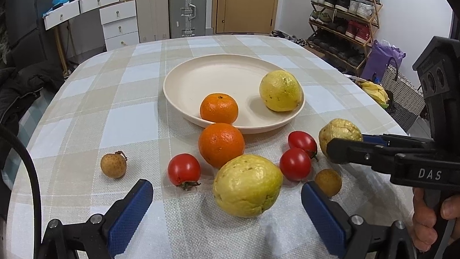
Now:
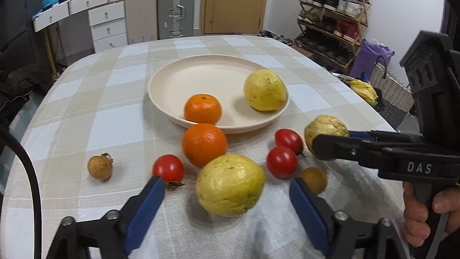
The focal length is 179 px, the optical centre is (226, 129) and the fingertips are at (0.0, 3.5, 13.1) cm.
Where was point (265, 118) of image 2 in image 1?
[281, 119]
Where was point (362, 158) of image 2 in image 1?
[375, 163]
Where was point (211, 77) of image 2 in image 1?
[227, 77]
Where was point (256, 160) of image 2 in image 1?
[272, 161]
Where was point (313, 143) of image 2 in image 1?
[328, 146]
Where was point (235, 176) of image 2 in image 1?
[254, 177]
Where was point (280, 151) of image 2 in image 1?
[294, 153]
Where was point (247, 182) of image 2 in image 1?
[265, 183]
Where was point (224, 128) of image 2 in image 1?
[240, 128]
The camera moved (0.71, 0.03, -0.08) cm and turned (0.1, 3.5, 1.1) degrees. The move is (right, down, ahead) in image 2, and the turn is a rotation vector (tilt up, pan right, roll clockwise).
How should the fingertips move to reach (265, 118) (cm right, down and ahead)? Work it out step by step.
Same point in image 1: (281, 119)
Lens distortion: small
Corrected for the turn = (281, 119) rotated by (-0.1, -3.5, -1.1) degrees = (269, 119)
Disparity in x = 269 - 265 = 4 px, too small to triangulate
Estimated depth ~ 25.8 cm
Right of the camera = (x - centre x) * depth / focal length = (265 - 226) * 25.8 / 179 = 5.6 cm
Down from the camera = (y - centre y) * depth / focal length = (118 - 129) * 25.8 / 179 = -1.6 cm
Offset = (right, down, depth) - fingertips = (5.6, -1.6, 25.8) - (0.0, 3.5, 13.1) = (5.6, -5.1, 12.7) cm
Would closing now pinch that exact spot? no
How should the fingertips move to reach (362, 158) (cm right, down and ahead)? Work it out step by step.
Same point in image 1: (375, 163)
Lens distortion: too large to triangulate
Estimated depth ~ 12.4 cm
Right of the camera ~ 12.2 cm
Down from the camera ~ 2.6 cm
Offset = (right, down, depth) - fingertips = (12.2, 2.6, 12.4) - (0.0, 3.5, 13.1) = (12.2, -0.9, -0.7) cm
Would closing now pinch that exact spot? no
